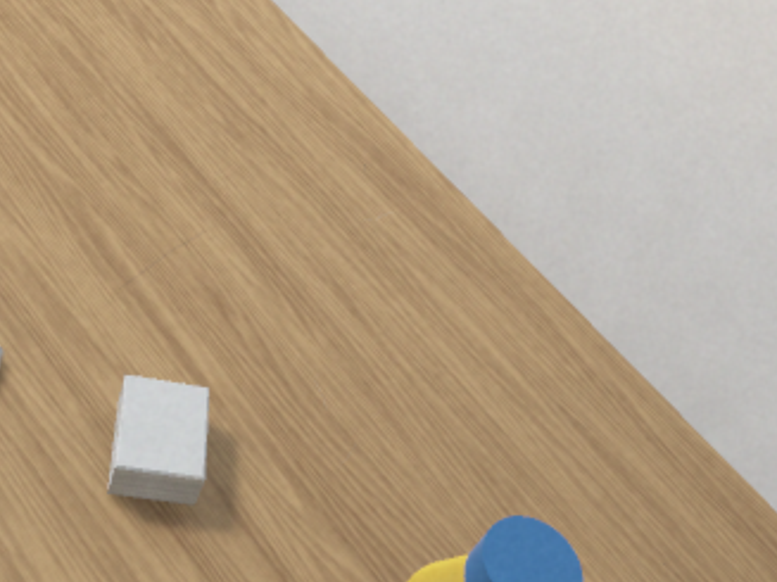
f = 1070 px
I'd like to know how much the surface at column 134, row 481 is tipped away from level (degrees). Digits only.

88

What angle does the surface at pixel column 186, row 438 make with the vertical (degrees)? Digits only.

90

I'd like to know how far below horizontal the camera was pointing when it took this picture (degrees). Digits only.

43

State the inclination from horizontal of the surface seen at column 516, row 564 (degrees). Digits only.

0

